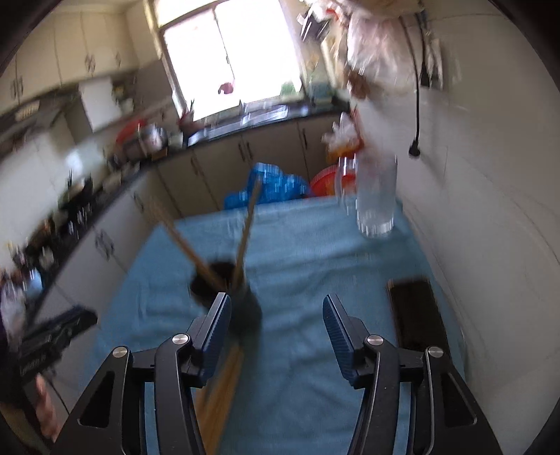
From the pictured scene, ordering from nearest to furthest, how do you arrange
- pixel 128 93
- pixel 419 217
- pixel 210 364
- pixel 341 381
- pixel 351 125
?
1. pixel 210 364
2. pixel 341 381
3. pixel 419 217
4. pixel 351 125
5. pixel 128 93

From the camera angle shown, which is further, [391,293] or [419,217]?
[419,217]

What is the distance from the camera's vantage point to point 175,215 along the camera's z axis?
5.512 ft

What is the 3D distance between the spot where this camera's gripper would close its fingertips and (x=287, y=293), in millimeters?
235

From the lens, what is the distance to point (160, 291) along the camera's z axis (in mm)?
424

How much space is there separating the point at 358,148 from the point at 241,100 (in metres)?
1.126

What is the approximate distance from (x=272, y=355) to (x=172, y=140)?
1.736 m

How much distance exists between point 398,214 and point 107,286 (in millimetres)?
1350

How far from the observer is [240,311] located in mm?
281

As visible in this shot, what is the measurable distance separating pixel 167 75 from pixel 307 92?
4.207 ft

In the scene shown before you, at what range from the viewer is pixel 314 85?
1329 mm

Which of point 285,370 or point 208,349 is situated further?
point 285,370

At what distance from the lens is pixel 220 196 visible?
1.592 m

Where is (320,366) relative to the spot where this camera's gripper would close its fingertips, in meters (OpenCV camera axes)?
(0.059, 0.134, 0.125)

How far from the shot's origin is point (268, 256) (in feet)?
1.417

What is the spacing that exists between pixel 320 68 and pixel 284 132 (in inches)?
26.87

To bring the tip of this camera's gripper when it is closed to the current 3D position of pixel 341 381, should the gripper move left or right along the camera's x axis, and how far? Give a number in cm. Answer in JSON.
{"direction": "right", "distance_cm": 8.5}

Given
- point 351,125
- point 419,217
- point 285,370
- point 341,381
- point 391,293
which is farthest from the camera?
point 351,125

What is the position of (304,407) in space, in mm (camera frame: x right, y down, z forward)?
(37, 213, 215)

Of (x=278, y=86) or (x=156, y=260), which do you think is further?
(x=278, y=86)

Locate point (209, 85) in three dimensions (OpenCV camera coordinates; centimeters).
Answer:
(-60.7, -142.8, 151.1)

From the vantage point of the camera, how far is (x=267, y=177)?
0.877 m

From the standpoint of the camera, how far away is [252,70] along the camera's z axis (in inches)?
55.77

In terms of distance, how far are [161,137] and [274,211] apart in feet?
4.872

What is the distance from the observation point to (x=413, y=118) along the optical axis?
439mm

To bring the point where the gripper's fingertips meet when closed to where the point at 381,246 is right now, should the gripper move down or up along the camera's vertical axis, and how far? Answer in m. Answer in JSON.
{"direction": "up", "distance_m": 0.027}

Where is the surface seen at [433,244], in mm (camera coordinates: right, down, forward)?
(448, 8, 493)
